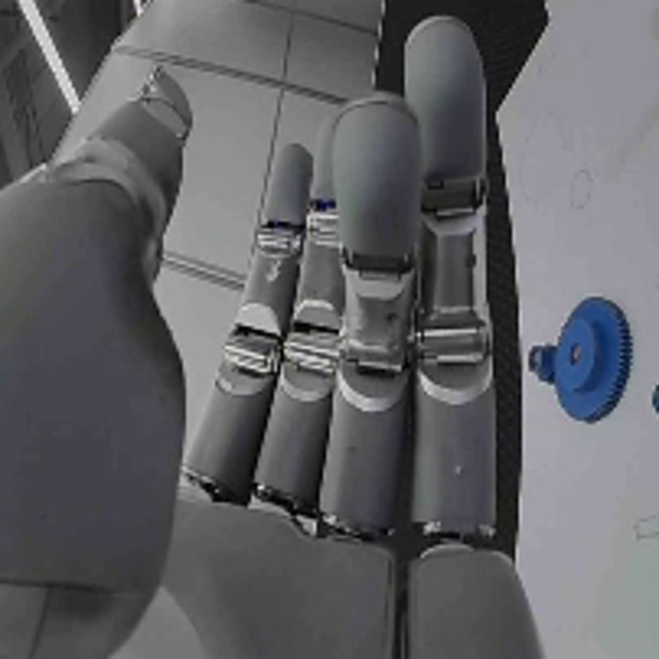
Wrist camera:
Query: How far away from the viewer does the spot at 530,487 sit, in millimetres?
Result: Its depth is about 320 mm.
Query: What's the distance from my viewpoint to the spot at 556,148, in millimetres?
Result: Around 341 mm.
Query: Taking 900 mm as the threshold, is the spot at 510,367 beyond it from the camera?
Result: no
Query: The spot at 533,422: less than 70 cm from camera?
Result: yes
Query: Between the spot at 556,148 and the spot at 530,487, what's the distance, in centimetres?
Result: 20.4 cm
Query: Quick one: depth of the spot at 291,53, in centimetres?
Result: 195.5 cm.
